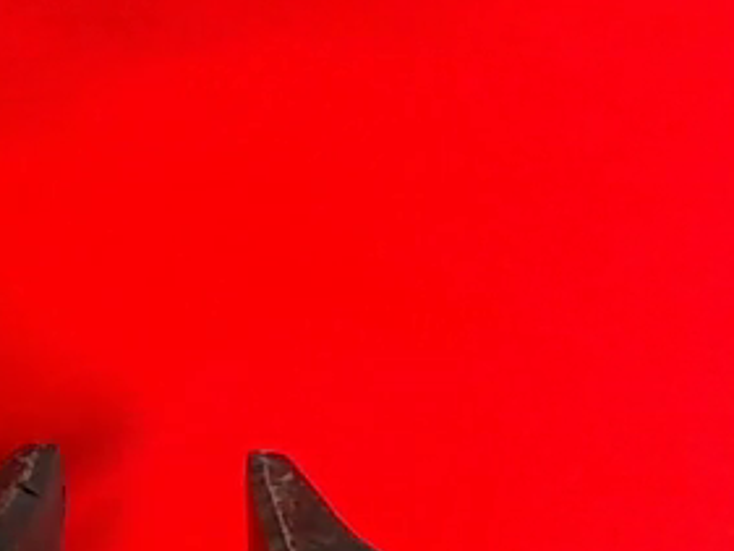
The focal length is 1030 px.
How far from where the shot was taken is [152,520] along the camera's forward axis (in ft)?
0.613

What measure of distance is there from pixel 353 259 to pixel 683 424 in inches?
4.48

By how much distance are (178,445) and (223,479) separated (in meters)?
0.013

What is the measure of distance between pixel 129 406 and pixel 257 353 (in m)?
0.029

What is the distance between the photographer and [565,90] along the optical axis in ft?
0.797

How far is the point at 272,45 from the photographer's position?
19.3 cm

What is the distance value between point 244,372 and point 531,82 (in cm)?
9.2

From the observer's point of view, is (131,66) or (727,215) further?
(727,215)

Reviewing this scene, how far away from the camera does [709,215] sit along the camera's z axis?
274mm

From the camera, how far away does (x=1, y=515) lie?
107 millimetres

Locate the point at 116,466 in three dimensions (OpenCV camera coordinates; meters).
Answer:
(-0.046, 0.035, 0.182)

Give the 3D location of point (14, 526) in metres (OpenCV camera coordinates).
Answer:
(-0.039, 0.028, 0.107)

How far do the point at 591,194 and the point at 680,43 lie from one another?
0.132 feet

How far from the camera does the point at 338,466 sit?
8.58 inches

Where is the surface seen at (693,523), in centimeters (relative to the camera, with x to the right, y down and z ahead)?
(8.7, 6.7, 28.9)

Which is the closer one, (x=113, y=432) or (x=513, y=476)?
(x=113, y=432)

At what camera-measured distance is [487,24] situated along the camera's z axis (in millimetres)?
226

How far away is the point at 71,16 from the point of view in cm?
16.5

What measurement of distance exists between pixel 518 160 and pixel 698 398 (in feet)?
0.288

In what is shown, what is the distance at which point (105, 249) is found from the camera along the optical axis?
17.7 centimetres

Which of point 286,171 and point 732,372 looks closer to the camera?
point 286,171
